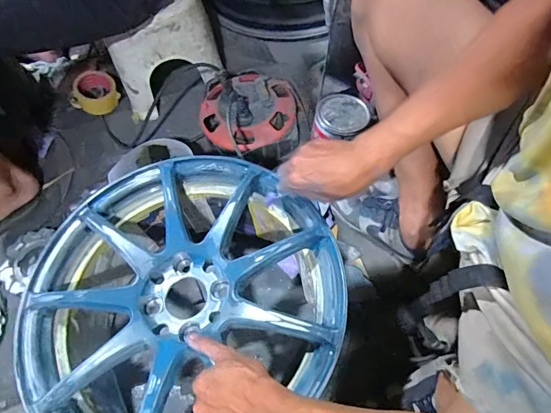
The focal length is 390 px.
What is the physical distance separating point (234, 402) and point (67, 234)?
1.164 ft

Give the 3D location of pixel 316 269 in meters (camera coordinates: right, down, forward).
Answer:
(0.058, 0.088, 0.549)

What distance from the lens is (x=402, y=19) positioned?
479 millimetres

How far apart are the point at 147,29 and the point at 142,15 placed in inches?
2.45

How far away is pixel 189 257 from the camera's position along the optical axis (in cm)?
56.9

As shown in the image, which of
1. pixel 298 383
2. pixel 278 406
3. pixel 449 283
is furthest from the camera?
pixel 298 383

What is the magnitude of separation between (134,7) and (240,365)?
60.7 cm

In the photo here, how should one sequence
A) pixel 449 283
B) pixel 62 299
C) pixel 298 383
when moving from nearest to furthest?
pixel 449 283 < pixel 298 383 < pixel 62 299

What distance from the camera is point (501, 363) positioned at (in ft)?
1.160

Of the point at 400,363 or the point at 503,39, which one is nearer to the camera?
the point at 503,39

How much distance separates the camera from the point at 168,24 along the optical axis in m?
0.760

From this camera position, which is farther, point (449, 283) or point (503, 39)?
point (449, 283)

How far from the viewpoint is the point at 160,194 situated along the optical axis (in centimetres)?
63.4

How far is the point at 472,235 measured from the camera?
0.406 meters

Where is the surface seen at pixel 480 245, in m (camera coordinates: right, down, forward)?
(0.206, 0.039, 0.392)

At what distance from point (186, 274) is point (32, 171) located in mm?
511

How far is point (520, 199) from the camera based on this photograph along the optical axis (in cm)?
32.3

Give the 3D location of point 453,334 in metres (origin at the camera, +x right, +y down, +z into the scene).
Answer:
(0.281, 0.203, 0.616)

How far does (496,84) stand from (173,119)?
696 millimetres

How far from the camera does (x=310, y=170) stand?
0.480 metres

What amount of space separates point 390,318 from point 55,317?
51.5 centimetres

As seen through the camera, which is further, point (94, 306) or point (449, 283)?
point (94, 306)

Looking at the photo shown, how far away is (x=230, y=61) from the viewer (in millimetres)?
1000
